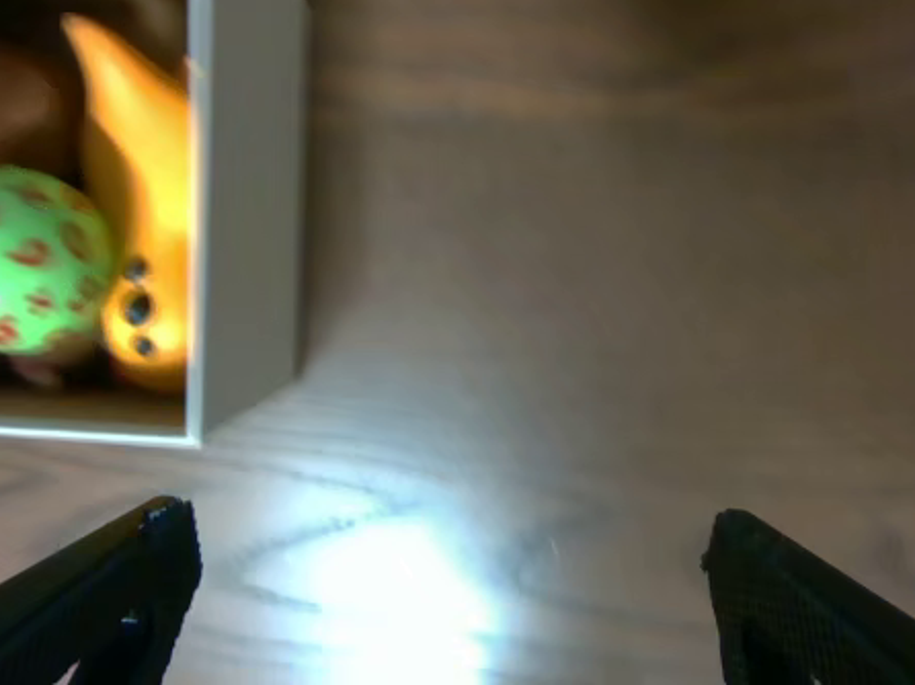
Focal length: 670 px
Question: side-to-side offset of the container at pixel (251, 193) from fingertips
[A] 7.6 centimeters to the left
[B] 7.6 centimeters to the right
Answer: A

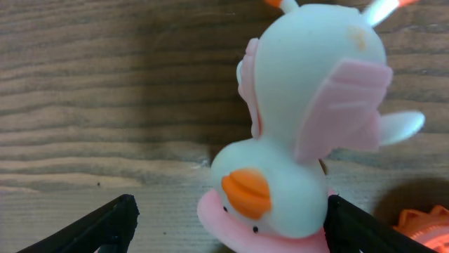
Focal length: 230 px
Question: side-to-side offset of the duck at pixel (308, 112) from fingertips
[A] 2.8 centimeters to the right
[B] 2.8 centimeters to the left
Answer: A

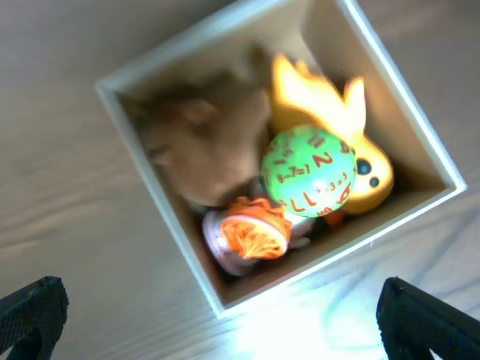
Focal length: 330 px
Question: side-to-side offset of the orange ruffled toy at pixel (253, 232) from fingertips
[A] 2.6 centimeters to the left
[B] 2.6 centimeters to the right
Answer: B

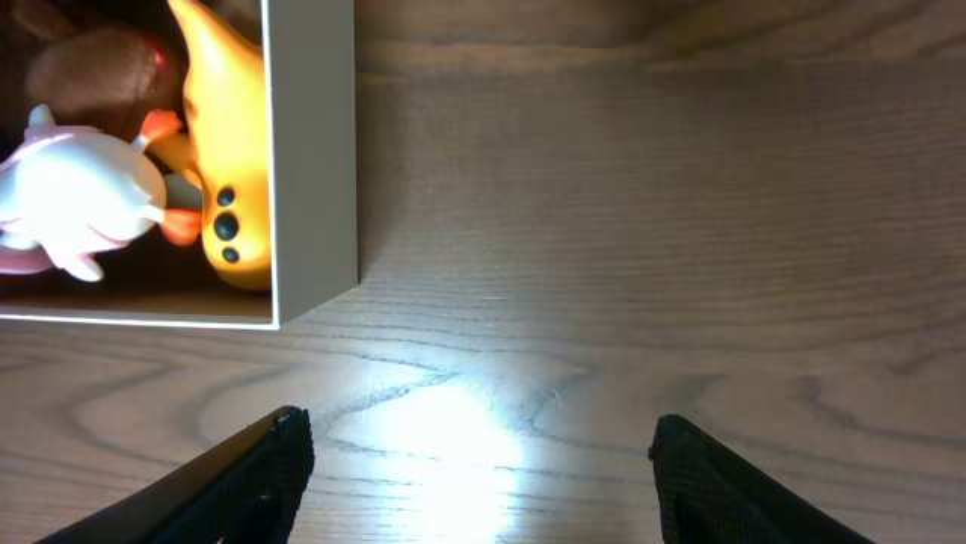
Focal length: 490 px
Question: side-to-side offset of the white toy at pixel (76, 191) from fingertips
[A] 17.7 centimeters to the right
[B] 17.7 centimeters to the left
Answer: B

